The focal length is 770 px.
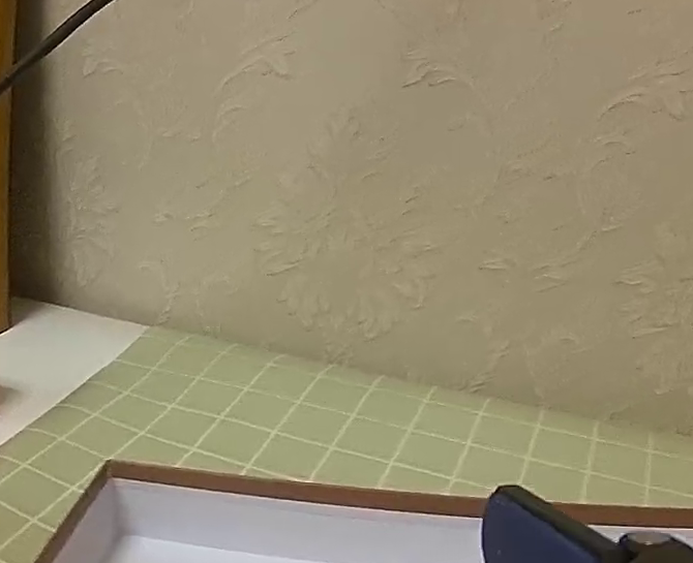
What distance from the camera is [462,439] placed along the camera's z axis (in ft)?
1.52

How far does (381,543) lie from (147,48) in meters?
0.40

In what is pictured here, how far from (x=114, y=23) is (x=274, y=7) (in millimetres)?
138

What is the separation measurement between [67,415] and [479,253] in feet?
0.96

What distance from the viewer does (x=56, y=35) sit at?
35.2 cm

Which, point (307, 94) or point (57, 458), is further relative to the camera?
point (307, 94)

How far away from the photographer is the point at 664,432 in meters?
0.48

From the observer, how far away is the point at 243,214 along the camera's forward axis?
569 millimetres

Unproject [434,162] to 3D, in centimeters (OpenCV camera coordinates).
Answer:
(5.9, -7.8, 50.7)

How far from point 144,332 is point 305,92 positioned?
0.22 metres

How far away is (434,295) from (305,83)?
17.1cm

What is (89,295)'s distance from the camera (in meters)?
0.65

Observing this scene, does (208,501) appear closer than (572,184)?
Yes

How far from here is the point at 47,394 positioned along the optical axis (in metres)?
0.50

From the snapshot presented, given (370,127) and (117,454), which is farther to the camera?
(370,127)

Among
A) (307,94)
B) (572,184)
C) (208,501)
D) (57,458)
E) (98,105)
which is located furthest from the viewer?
(98,105)

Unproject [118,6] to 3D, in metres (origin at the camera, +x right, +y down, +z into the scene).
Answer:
(-0.170, -0.213, 0.550)

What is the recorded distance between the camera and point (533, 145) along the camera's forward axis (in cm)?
48.0

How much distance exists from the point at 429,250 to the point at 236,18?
0.694 ft

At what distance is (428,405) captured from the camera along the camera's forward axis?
0.49m

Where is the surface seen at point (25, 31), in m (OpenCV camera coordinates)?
(-0.264, -0.214, 0.585)

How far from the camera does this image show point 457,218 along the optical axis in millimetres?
513

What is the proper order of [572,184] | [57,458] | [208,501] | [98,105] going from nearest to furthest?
[208,501] < [57,458] < [572,184] < [98,105]
